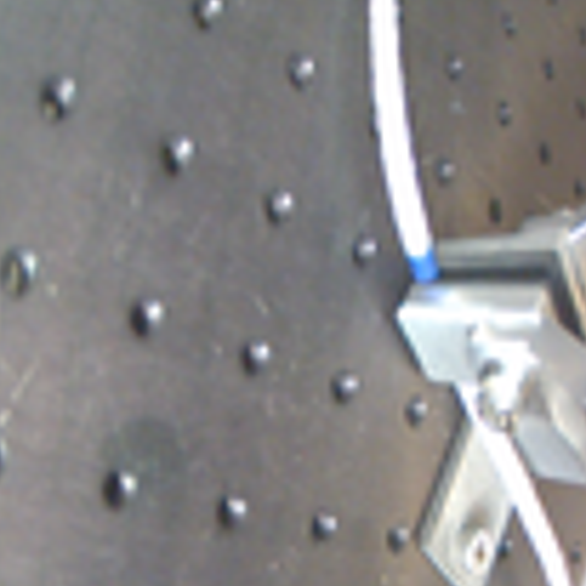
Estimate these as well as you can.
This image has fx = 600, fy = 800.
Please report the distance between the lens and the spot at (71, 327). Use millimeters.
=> Its depth is about 101 millimeters.
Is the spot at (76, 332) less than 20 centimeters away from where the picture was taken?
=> yes
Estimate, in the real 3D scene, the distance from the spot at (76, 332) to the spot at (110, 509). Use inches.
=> approx 1.0 inches
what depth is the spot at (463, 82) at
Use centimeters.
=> 16.4 centimeters, roughly.
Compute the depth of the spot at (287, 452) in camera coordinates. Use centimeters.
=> Looks like 12.6 centimeters.
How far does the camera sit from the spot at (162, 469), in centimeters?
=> About 11.0 centimeters from the camera.
